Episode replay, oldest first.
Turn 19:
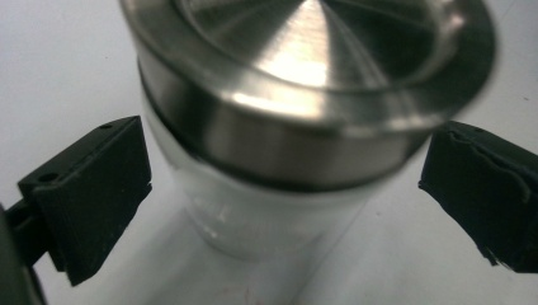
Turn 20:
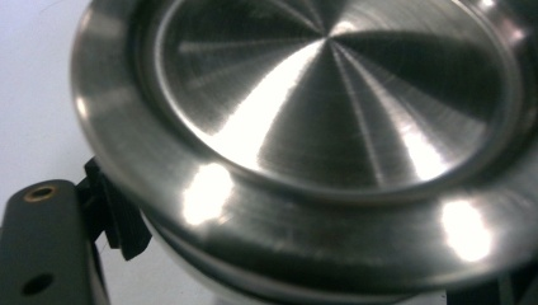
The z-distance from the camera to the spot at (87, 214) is 7 cm.
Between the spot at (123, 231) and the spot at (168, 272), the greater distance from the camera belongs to the spot at (168, 272).
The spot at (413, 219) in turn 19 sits 15 cm from the camera.
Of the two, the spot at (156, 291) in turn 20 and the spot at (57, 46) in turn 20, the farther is the spot at (57, 46) in turn 20.
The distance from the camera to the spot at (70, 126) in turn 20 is 20 cm.
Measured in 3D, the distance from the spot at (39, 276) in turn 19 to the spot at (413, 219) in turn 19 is 17 cm.
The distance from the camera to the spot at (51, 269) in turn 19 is 11 cm.
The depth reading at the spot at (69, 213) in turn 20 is 6 cm.
